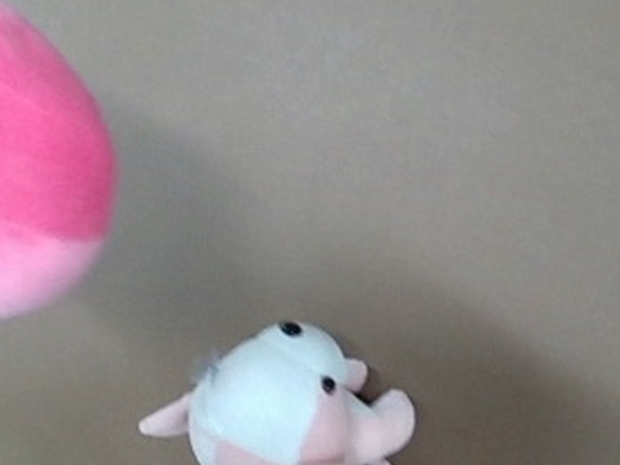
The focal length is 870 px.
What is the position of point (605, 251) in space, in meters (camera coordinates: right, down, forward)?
(0.201, 0.013, 0.582)

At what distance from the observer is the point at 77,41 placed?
0.88m

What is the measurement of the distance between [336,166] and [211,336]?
18.0 cm

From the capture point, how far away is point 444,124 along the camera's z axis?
0.66m

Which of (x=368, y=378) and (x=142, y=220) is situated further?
(x=142, y=220)

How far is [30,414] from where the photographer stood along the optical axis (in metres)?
0.84

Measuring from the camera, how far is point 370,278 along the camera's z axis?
671 mm

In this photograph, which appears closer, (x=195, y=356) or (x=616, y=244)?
(x=616, y=244)

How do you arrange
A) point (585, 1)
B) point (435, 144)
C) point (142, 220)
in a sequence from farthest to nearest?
point (142, 220) → point (435, 144) → point (585, 1)

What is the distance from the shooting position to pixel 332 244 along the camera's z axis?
69.4 centimetres

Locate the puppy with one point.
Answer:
(285, 421)

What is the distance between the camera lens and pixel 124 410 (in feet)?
2.55

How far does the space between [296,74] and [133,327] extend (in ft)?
0.87

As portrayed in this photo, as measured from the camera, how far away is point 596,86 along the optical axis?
1.984 feet

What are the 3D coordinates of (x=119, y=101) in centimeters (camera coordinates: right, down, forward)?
(-17.6, -12.0, 84.0)

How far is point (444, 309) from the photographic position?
635 millimetres

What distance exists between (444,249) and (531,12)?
181mm

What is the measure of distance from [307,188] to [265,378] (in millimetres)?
230
